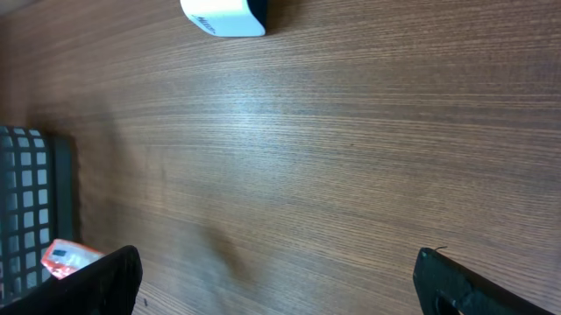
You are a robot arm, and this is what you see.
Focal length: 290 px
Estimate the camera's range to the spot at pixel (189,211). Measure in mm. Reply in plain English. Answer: The depth of the spot at pixel (189,211) is 402 millimeters.
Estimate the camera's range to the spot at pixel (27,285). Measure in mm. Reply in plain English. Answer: The depth of the spot at pixel (27,285) is 490 millimeters.
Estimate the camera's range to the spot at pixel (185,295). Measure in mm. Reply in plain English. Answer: The depth of the spot at pixel (185,295) is 413 millimeters.
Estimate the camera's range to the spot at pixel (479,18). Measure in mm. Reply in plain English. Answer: The depth of the spot at pixel (479,18) is 234 millimeters.
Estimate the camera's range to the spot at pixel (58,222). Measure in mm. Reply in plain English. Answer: The depth of the spot at pixel (58,222) is 534 millimeters.
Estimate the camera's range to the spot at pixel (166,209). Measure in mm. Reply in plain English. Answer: The depth of the spot at pixel (166,209) is 426 millimeters.
